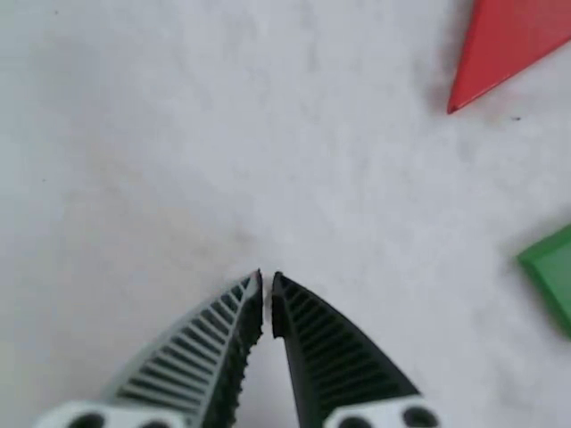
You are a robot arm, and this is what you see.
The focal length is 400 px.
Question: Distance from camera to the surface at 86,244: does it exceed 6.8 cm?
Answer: Yep

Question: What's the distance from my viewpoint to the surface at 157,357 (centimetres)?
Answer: It's about 8.8 cm away.

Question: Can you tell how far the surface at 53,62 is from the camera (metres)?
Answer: Estimated at 0.151 m.

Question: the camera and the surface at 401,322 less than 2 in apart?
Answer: Nope

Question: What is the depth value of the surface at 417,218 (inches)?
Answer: The surface at 417,218 sits about 5.1 in away.

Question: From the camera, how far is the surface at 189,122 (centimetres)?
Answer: That's 14.2 cm.

